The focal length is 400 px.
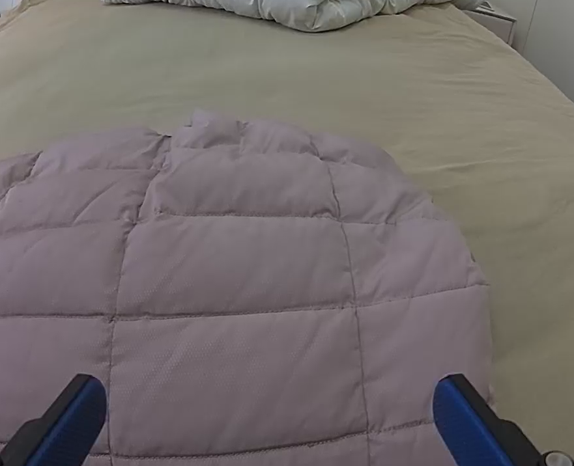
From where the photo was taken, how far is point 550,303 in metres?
0.321

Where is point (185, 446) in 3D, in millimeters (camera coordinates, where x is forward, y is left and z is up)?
(178, 51, -108)

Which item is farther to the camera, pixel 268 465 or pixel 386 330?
pixel 386 330

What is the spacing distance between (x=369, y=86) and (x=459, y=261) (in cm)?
44.0

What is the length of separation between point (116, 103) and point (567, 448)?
2.317 ft

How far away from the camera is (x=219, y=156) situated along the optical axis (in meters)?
0.298

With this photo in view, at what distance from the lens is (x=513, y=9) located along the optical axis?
1.659m

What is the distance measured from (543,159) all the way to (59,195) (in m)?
0.607

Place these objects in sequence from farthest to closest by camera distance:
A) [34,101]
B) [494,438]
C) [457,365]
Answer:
[34,101] → [457,365] → [494,438]

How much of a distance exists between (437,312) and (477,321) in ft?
0.096

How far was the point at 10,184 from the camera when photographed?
322 millimetres

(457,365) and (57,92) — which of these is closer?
(457,365)

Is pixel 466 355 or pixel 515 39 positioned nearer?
pixel 466 355

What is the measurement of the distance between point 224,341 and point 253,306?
1.06 inches

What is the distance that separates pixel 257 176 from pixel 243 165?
15 mm

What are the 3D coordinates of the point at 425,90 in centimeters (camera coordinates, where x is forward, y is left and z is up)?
(62.0, -23.5, 24.3)

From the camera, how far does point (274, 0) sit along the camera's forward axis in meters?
0.784

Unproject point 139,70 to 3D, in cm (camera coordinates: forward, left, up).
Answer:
(65.7, 26.5, 30.3)

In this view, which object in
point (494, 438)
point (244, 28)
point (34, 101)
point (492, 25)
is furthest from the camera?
point (492, 25)

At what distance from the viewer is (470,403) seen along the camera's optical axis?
0.089 meters

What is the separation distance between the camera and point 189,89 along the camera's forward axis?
1.955 feet

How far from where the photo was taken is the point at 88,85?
2.040ft

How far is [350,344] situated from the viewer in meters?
0.221
